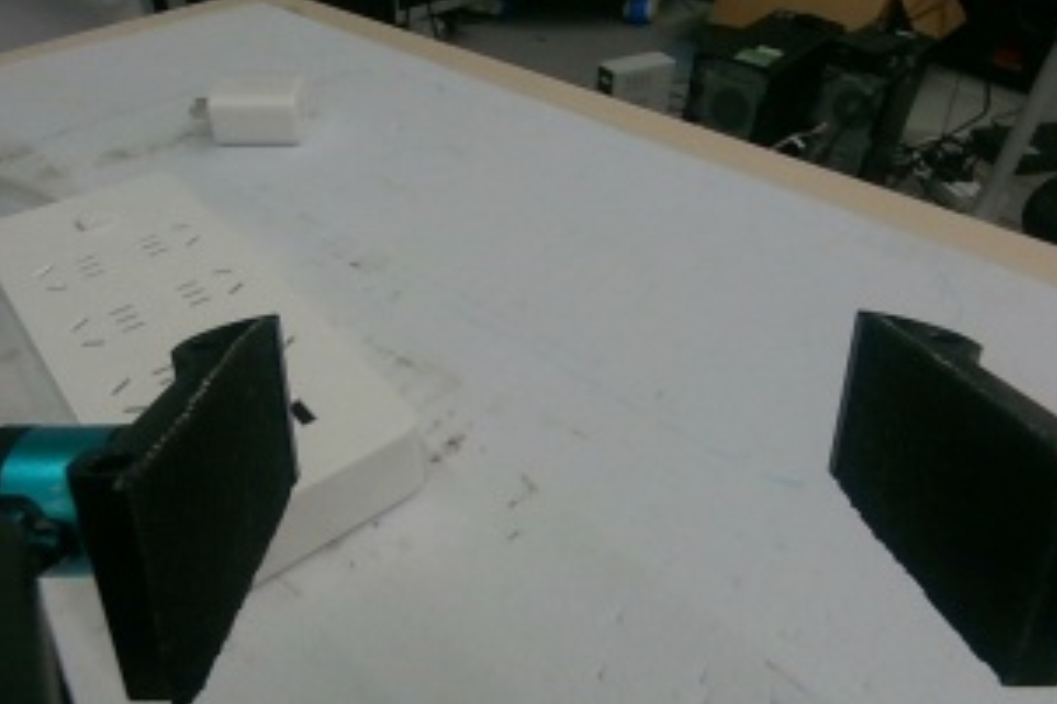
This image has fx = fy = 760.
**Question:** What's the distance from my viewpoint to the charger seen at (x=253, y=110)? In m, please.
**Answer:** 0.433 metres

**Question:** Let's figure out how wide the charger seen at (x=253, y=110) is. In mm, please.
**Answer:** 38 millimetres

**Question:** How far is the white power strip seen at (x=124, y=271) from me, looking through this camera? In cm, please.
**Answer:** 29.7 centimetres

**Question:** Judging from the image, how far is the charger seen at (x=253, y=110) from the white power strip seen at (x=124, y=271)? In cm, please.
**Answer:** 17.8 centimetres

